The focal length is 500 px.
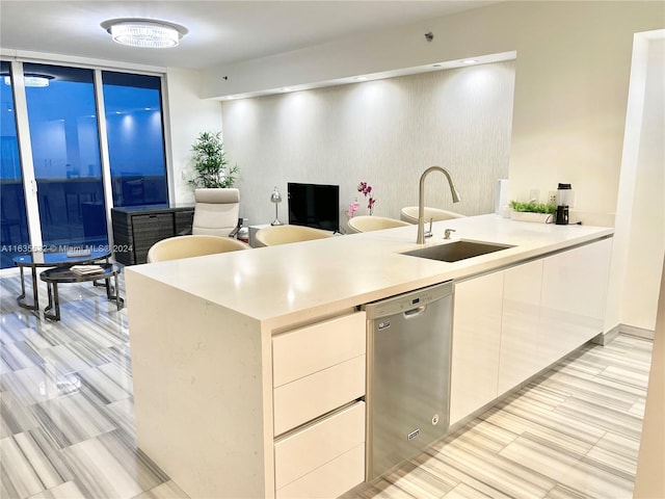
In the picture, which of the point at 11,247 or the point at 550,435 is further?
the point at 11,247

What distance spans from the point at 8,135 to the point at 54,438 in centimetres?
478

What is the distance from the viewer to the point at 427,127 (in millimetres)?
4852

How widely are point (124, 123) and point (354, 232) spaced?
4.50m

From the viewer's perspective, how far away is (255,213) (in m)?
7.03

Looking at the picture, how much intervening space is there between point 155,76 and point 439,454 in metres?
6.41

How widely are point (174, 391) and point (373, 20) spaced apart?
3.69 meters

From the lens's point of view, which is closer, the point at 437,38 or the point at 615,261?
the point at 615,261

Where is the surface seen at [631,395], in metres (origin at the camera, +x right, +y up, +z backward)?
(1.67, -0.82, -2.78)

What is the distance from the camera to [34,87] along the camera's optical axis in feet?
19.4

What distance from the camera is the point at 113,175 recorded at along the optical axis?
6.67 meters

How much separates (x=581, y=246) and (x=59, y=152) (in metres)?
5.99

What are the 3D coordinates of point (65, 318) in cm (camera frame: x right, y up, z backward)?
(-224, -58, -415)

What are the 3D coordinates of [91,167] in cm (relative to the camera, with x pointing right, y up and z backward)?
(-315, 107, -649)

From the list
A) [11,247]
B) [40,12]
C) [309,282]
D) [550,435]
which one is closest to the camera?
[309,282]

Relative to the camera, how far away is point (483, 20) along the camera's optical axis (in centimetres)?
394

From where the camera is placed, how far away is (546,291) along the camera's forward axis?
2.73 m

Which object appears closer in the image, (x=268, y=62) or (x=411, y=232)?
(x=411, y=232)

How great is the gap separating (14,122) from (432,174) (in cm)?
484

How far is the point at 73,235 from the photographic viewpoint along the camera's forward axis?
21.2 ft

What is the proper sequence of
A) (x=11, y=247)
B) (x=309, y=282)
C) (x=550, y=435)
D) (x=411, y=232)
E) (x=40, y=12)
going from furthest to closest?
(x=11, y=247)
(x=40, y=12)
(x=411, y=232)
(x=550, y=435)
(x=309, y=282)

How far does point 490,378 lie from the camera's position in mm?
2410

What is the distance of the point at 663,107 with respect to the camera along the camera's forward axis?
134 inches
